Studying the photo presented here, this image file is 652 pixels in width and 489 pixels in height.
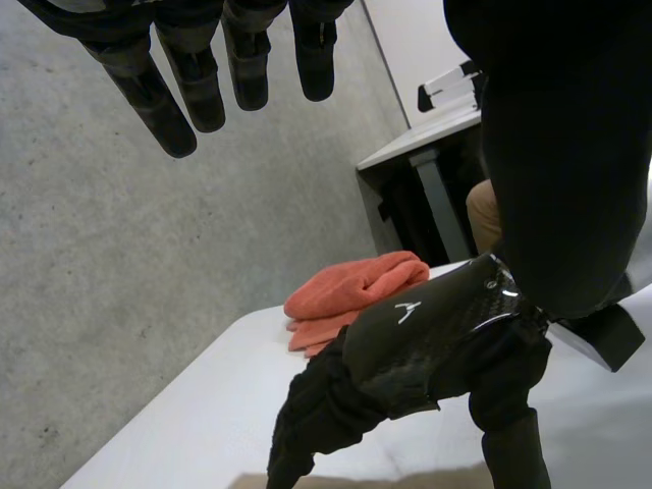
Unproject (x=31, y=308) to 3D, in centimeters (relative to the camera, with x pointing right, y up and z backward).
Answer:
(-44.3, -9.0, -59.3)

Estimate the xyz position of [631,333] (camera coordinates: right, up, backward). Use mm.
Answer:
(157, -44, -204)

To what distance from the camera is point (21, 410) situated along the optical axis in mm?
555

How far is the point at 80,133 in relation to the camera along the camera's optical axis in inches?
27.81

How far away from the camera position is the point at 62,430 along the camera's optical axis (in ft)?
1.938

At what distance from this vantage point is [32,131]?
64.2cm

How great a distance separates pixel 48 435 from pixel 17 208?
0.341 metres

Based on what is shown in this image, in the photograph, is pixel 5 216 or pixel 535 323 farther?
pixel 5 216

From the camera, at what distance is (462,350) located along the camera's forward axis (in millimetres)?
179

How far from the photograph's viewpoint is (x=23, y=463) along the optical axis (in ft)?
1.785

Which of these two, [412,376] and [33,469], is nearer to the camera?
[412,376]

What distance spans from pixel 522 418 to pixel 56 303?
679 mm

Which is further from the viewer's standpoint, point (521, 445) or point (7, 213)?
point (7, 213)

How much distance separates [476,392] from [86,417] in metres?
0.659

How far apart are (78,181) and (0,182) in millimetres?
112

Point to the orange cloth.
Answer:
(357, 290)

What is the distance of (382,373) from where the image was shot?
0.186 meters

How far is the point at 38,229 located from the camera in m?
0.622
